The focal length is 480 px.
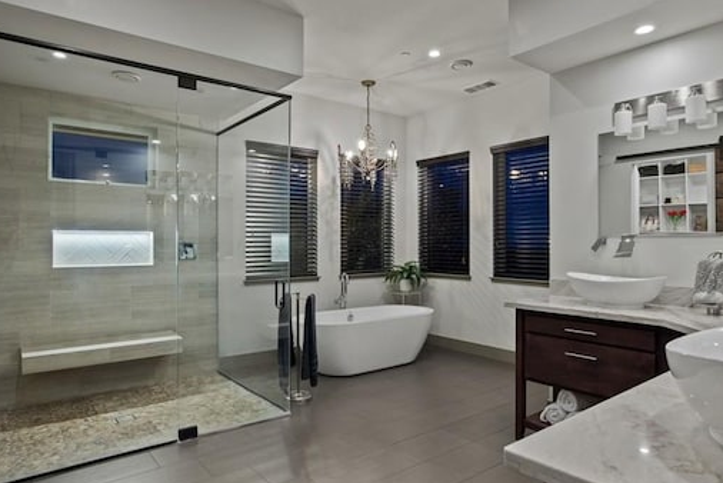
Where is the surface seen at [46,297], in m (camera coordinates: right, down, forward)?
(-2.65, 0.48, 4.11)

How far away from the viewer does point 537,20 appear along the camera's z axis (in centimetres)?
316

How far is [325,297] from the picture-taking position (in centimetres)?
561

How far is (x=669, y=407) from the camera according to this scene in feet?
3.82

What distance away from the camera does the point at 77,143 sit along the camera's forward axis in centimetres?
425

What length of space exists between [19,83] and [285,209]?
2228 millimetres

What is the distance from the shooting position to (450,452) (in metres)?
3.02

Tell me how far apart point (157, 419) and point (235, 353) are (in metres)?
0.83

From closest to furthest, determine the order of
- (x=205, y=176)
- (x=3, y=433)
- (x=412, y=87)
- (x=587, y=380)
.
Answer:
(x=587, y=380) → (x=3, y=433) → (x=205, y=176) → (x=412, y=87)

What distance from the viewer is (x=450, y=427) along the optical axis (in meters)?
3.42

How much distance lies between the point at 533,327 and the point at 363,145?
9.45 feet

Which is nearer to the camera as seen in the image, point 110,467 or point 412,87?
point 110,467

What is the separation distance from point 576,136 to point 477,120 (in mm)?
2113

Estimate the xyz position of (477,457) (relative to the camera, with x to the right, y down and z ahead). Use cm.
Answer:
(71, 132, 293)

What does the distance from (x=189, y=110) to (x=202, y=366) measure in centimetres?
228

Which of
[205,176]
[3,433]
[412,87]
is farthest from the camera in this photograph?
[412,87]

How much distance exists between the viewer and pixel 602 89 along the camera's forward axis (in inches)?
133

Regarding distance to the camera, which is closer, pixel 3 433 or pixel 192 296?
pixel 3 433

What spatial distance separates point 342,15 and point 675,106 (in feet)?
7.73

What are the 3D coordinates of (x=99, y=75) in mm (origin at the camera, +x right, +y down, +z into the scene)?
(-1906, -1210, 3567)

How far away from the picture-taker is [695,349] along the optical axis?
115 centimetres

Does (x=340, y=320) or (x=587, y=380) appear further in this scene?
(x=340, y=320)

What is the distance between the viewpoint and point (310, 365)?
4205mm
